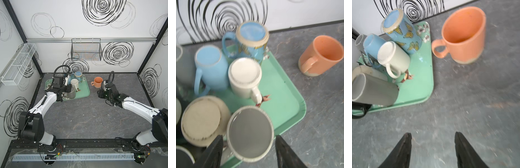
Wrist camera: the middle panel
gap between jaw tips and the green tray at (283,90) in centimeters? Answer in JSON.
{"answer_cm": 24.1}

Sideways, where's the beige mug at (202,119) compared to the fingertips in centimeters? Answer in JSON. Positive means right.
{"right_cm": -8.0}

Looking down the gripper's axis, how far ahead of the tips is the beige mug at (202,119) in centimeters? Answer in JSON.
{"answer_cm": 6.4}

